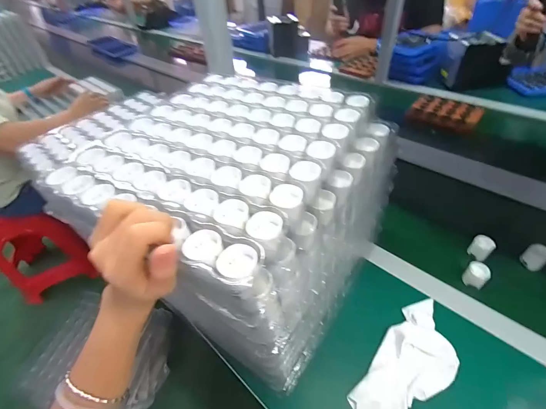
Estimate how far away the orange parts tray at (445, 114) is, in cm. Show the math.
Edge pixels: (411, 105), (480, 121)
True size ≈ 22.0 cm
Size in the image = sqrt((480 - 411)^2 + (121 - 105)^2) = 71 px
Focal length ≈ 280 px
Distance = focal length * true size / size in the image = 280 * 22.0 / 71 = 86.8 cm
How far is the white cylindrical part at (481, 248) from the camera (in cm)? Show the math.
Edge pixels: (491, 238), (475, 259)
True size ≈ 4.9 cm
Size in the image = sqrt((491 - 475)^2 + (259 - 238)^2) = 26 px
Distance = focal length * true size / size in the image = 280 * 4.9 / 26 = 52.8 cm
